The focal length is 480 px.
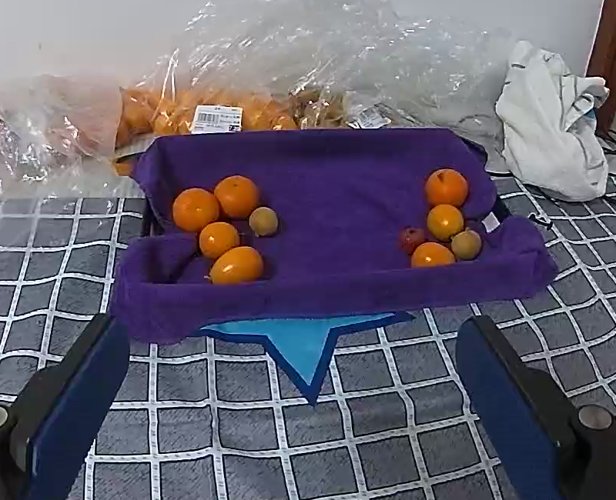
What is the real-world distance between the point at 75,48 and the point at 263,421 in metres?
0.517

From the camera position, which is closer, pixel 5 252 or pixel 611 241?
pixel 5 252

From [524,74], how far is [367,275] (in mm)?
371

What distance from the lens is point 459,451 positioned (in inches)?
11.32

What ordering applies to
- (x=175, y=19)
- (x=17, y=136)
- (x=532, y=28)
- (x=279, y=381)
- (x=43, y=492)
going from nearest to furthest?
(x=43, y=492), (x=279, y=381), (x=17, y=136), (x=175, y=19), (x=532, y=28)

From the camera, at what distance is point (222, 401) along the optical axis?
30.4 centimetres

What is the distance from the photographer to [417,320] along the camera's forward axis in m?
0.370

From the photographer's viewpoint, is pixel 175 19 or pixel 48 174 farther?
pixel 175 19

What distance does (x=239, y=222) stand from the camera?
0.428 metres

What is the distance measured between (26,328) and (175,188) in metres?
0.201

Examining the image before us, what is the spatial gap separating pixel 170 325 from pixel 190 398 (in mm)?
59

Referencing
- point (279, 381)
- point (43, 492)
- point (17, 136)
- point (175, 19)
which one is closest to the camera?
point (43, 492)

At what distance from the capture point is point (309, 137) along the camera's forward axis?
49.2 cm

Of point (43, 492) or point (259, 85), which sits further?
point (259, 85)

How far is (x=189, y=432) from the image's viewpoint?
28.3 cm

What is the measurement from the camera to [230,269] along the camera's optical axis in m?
0.359

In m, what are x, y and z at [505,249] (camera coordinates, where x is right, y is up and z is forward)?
(0.176, -0.003, 0.398)

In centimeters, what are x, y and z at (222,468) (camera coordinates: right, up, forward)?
(-5.1, -13.6, 26.6)

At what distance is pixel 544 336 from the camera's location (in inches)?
13.89

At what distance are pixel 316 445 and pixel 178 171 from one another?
0.303 m

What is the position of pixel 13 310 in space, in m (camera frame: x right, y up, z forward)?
(-0.242, -0.057, 0.336)

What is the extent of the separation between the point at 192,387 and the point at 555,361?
0.917ft

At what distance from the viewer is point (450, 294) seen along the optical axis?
375 millimetres
